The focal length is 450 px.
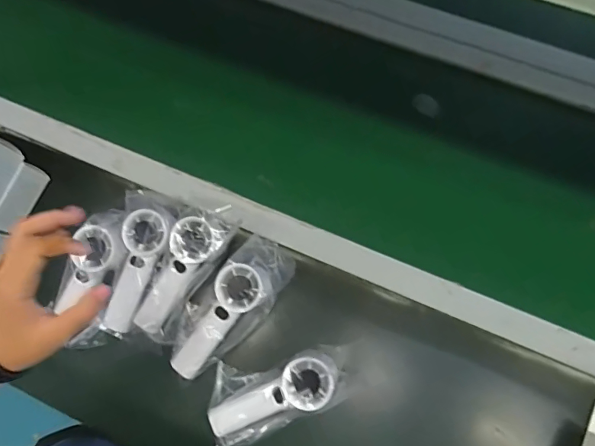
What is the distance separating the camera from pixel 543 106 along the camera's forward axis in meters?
0.643

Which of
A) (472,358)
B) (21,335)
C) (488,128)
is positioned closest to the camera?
(21,335)

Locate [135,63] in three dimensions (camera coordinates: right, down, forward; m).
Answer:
(-0.269, -0.265, 0.742)

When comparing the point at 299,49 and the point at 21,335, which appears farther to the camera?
the point at 299,49

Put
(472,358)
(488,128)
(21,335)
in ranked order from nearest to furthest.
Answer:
(21,335) → (472,358) → (488,128)

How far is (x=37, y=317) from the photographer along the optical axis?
353 millimetres

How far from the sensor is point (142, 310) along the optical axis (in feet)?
1.854

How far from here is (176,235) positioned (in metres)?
0.552

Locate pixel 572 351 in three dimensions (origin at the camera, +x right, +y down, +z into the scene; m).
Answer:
(0.332, 0.154, 0.538)

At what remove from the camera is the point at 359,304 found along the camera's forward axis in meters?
0.587

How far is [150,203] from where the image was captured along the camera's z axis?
56.3 cm

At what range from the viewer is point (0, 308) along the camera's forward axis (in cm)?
34.2

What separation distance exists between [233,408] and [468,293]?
1.066 feet

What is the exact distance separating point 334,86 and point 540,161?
32.4cm

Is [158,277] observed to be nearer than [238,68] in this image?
Yes

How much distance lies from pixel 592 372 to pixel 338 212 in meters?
0.370

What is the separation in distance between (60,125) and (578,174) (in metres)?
0.757

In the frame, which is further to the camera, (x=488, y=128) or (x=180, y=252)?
(x=488, y=128)

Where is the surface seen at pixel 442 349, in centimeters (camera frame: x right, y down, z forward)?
(18.1, 15.8, 55.9)

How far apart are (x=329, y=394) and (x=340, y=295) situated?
13.4 cm

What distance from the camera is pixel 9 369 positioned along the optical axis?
0.356 meters

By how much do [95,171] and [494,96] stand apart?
0.594 meters

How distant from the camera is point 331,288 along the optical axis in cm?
59.6
